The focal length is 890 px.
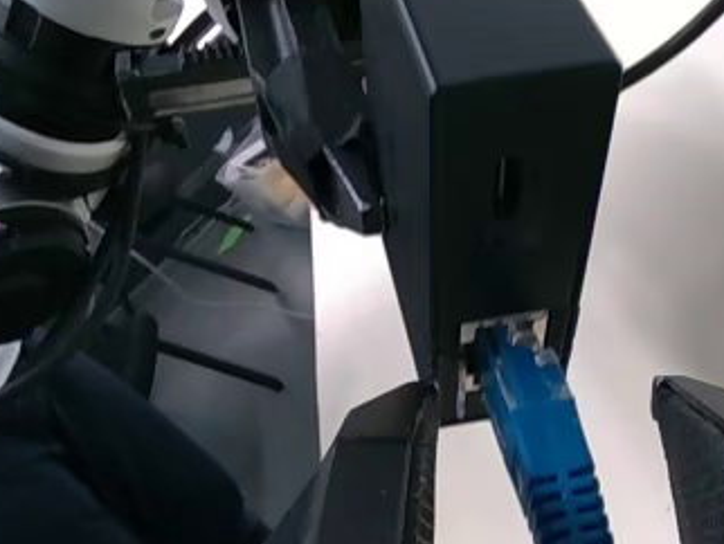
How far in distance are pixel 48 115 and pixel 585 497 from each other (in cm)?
23.0

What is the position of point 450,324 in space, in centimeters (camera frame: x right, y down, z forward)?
(1.1, 0.7, 11.0)

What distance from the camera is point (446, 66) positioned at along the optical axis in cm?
8.6

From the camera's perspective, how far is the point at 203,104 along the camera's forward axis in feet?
0.641

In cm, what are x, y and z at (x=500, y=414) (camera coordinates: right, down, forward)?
(1.7, 1.7, 10.6)

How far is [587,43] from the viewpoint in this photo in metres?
0.087

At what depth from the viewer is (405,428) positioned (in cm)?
7.9

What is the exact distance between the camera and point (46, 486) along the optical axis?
838mm

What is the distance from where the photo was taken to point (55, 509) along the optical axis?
0.834 meters

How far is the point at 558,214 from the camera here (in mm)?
98

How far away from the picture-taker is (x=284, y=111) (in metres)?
0.143

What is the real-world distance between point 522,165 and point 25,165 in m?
0.231

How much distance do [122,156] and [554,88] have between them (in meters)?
0.244

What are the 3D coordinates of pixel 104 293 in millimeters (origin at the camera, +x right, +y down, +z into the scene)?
(-91, 8, 329)

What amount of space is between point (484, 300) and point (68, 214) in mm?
228

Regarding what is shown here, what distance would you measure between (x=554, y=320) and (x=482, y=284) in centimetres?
1.3

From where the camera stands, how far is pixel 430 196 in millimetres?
95
